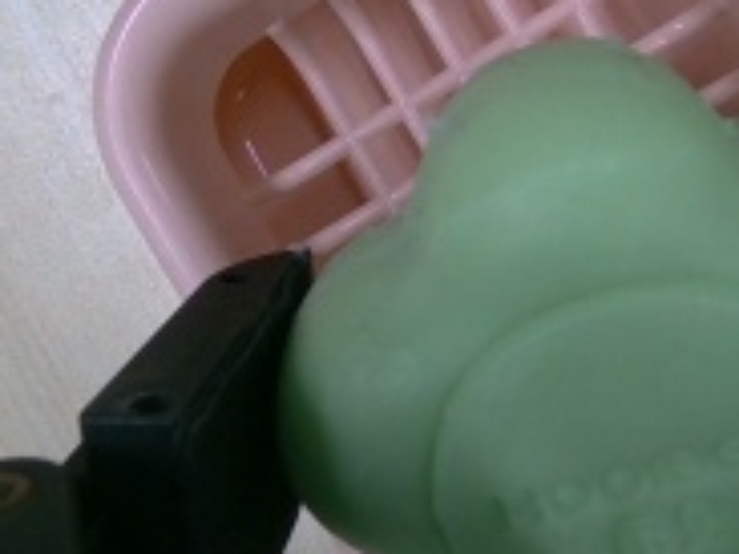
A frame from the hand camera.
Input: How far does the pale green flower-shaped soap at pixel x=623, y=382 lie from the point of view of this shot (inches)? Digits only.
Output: 2.6
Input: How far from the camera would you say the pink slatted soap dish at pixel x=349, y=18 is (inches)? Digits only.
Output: 4.5
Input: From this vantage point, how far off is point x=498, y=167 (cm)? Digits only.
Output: 6.7
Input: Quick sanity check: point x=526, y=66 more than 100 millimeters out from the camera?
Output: No
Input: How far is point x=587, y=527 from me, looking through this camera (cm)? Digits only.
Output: 7.1
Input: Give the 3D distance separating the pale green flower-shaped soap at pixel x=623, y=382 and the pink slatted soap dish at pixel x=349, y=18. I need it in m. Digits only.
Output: 0.067
